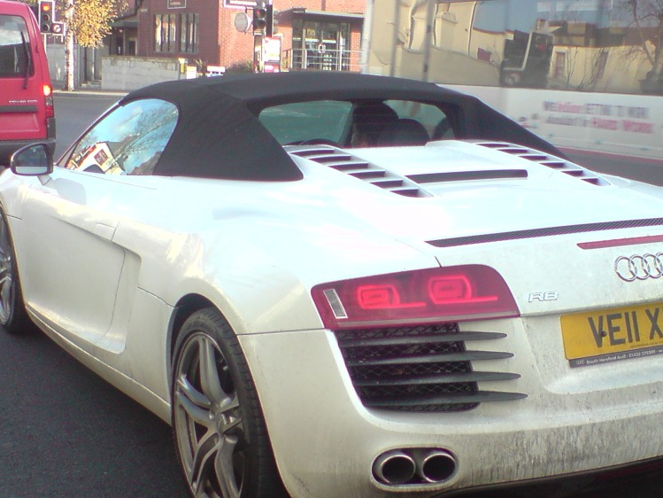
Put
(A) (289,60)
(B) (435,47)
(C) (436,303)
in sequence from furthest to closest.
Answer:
(A) (289,60)
(B) (435,47)
(C) (436,303)

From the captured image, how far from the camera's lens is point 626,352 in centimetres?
295

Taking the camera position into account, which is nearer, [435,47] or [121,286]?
[121,286]

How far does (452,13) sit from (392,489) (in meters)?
10.4

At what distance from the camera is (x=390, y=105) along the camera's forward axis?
4.90 metres

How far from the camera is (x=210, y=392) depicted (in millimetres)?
3287

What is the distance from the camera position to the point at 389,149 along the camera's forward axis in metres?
4.13

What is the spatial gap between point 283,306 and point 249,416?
331mm

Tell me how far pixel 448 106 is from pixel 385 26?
9371 mm

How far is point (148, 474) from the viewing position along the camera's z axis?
12.9 feet

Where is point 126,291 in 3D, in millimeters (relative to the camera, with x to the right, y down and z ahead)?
(-723, 149, 3969)

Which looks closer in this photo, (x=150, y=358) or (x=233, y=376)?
(x=233, y=376)

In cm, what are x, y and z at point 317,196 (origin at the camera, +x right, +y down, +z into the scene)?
(-4, -16, 344)

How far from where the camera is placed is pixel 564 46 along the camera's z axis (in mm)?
10935

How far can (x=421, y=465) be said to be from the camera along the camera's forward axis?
277 centimetres

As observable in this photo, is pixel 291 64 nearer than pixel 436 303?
No

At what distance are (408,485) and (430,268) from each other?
0.55m

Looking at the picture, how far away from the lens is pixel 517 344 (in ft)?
9.28

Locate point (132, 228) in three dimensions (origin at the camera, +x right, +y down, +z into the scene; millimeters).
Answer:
(-697, -72, 3952)

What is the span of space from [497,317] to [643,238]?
0.54m

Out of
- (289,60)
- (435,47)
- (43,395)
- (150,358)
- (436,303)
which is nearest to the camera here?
(436,303)

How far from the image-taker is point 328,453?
2823 mm

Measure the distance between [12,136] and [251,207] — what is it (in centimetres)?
942
